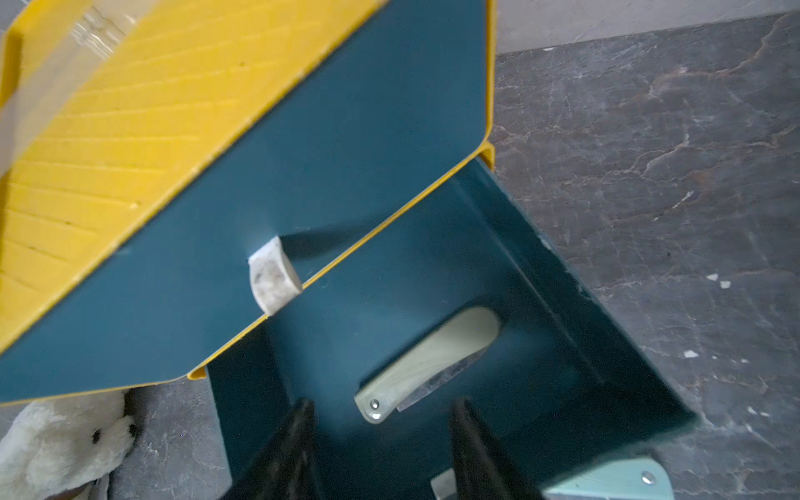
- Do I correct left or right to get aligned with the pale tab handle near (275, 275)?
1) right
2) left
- 2
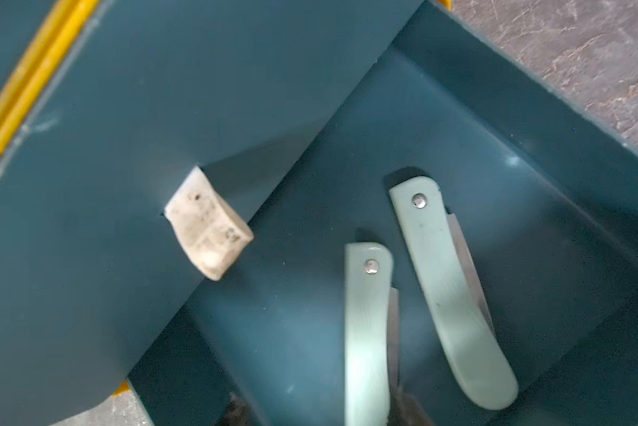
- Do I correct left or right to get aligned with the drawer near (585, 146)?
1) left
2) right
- 2
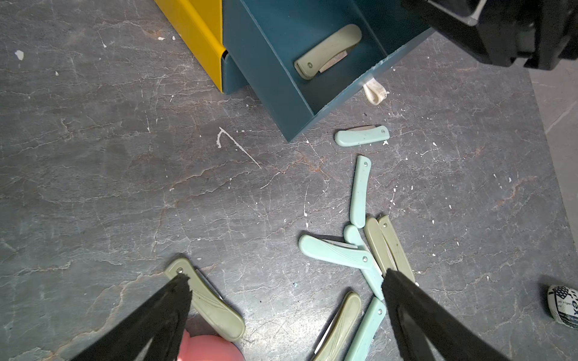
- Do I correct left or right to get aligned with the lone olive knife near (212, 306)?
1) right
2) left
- 2
